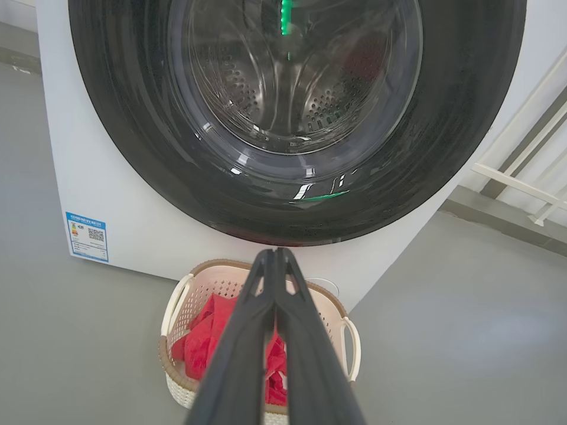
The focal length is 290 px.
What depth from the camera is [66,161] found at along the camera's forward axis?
402mm

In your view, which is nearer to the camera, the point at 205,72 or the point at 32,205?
the point at 205,72

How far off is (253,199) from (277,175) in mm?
51

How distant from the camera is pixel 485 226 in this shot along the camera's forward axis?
4.303 feet

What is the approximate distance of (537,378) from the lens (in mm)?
707

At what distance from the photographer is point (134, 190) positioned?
0.43m

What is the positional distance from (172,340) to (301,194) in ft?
0.88

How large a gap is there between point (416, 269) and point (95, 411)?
84.9cm

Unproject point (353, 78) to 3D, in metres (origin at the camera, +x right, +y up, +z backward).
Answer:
(0.089, 0.171, -0.366)

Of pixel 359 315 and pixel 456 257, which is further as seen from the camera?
pixel 456 257

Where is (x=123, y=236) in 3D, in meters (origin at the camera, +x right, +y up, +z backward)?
(-0.275, -0.041, -0.494)

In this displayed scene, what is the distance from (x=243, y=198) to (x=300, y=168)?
0.313ft

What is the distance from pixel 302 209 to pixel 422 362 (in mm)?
491

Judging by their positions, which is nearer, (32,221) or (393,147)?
(393,147)

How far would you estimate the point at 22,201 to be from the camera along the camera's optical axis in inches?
23.75

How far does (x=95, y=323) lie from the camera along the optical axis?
0.48 meters

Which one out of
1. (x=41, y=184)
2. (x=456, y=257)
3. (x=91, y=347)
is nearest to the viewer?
(x=91, y=347)

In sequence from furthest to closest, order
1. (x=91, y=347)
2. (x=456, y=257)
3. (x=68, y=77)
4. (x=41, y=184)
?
1. (x=456, y=257)
2. (x=41, y=184)
3. (x=91, y=347)
4. (x=68, y=77)

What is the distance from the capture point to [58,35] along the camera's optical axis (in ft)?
0.98

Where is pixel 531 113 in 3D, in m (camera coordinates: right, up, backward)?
(1.029, 0.413, -1.157)

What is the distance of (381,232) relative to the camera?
47.7cm

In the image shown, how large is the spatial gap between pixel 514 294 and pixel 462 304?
11.91 inches

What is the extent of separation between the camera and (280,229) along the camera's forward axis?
16.62 inches
